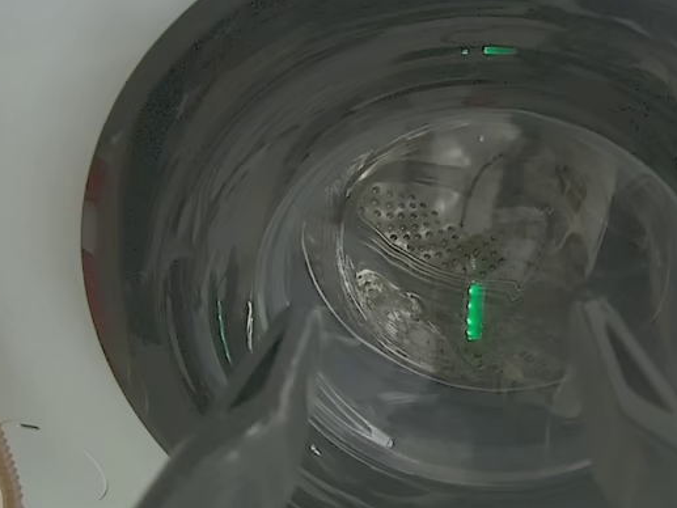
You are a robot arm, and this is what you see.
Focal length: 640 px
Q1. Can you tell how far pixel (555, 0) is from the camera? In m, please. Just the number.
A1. 0.294

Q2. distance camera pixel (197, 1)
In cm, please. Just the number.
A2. 33.9

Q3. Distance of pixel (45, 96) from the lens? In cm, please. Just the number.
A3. 43.5

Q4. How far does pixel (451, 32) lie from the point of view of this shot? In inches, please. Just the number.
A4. 12.5

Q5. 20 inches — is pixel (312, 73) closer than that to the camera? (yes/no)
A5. yes

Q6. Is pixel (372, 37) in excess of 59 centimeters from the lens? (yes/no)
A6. no

